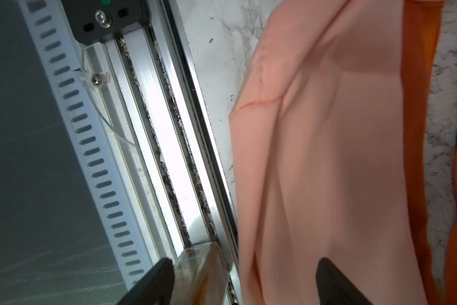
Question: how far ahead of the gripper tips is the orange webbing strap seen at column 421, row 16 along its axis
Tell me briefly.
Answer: 122 mm forward.

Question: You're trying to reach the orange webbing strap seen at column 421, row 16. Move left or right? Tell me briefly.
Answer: Right, no doubt.

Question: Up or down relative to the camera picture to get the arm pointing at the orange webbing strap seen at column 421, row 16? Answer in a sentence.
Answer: I'd say up.

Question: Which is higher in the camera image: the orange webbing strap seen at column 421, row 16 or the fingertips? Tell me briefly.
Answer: In the camera image, the orange webbing strap seen at column 421, row 16 appears higher than the fingertips.

